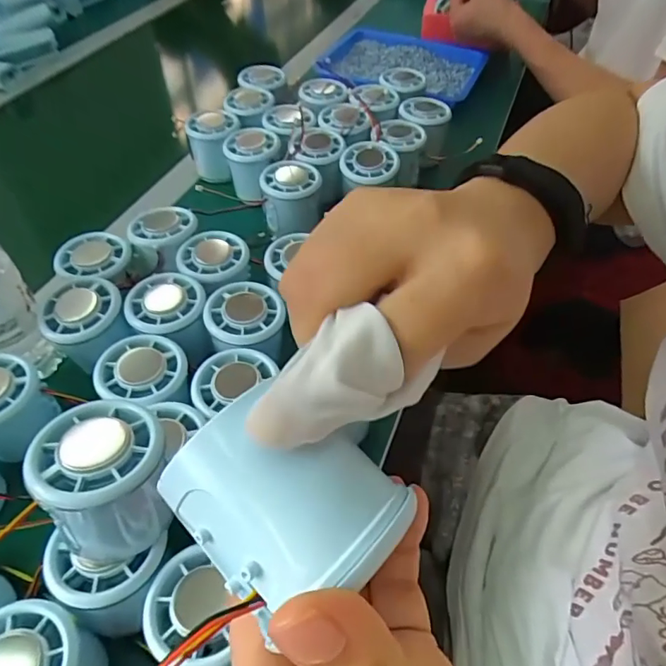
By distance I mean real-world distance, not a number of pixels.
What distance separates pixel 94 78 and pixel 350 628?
1197 millimetres

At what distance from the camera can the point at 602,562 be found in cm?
31.8

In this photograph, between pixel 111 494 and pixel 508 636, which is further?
pixel 508 636

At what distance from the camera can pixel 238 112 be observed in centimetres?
54.1

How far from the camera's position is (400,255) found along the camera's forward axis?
15.1 cm

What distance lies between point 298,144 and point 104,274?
9.36 inches

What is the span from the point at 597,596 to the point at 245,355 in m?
0.27

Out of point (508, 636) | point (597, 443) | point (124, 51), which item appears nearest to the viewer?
point (508, 636)

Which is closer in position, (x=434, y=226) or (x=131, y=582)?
(x=434, y=226)

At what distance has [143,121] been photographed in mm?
1126

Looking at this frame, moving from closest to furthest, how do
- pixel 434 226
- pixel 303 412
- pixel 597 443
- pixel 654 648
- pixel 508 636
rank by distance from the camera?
pixel 303 412 < pixel 434 226 < pixel 654 648 < pixel 508 636 < pixel 597 443

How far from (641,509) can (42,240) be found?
1200mm

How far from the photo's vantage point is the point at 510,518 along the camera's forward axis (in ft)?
1.40

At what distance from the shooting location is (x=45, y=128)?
3.028ft

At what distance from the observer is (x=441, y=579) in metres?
0.48

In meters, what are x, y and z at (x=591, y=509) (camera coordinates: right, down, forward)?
(0.191, 0.130, 0.359)

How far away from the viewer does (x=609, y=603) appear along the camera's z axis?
294 millimetres

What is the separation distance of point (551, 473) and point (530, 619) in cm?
11.4

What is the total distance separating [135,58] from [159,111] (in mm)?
123

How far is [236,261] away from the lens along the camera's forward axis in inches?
15.39

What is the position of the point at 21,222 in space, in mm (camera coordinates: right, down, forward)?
(-668, -237, 1043)

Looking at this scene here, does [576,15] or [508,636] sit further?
[576,15]

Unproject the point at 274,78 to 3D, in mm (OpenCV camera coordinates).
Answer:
(-72, -309, 591)
